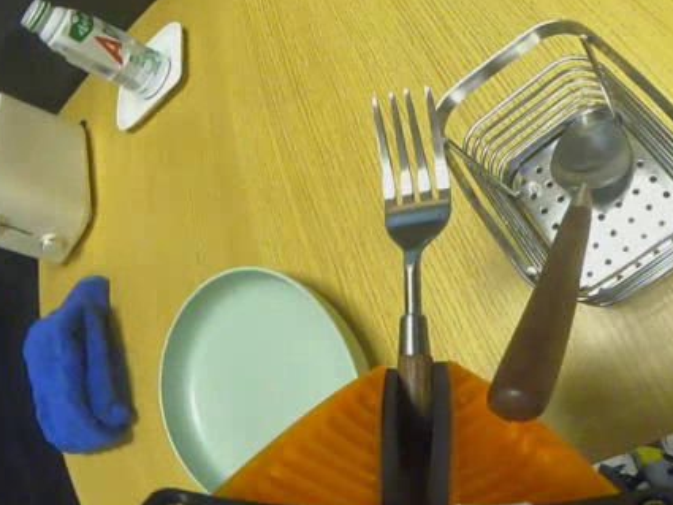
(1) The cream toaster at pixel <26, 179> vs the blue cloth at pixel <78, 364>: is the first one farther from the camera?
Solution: Yes
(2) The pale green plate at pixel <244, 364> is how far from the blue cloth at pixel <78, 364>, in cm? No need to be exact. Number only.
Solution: 22
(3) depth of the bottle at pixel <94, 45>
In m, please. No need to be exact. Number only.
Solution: 0.55
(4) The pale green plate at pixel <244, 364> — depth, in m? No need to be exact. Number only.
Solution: 0.39
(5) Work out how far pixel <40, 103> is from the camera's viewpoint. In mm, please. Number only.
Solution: 927
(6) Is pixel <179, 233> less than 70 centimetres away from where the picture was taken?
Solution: Yes
